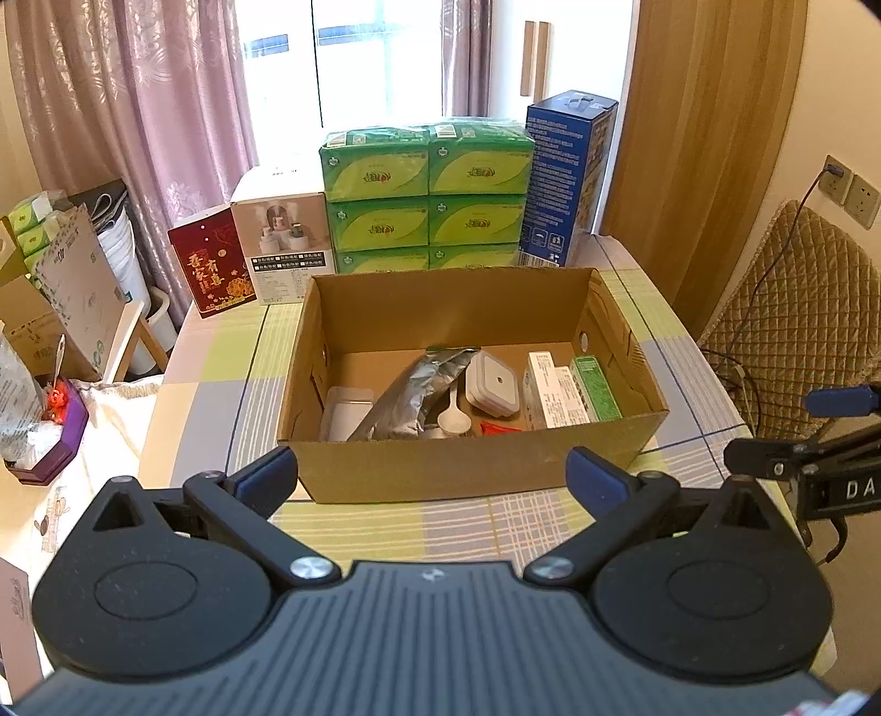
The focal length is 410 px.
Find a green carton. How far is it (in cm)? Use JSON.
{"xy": [595, 389], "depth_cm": 42.4}
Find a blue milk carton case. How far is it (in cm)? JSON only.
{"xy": [567, 177], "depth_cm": 49.5}
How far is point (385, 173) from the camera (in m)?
0.467
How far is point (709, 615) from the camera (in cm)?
4.1
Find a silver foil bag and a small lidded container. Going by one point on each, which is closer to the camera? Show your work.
Silver foil bag: pixel (411, 394), depth ≈ 39.0 cm
Small lidded container: pixel (491, 383), depth ≈ 44.3 cm
Compare the depths: 39.0 < 44.3
Closer to the camera: silver foil bag
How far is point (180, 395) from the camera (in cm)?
47.9
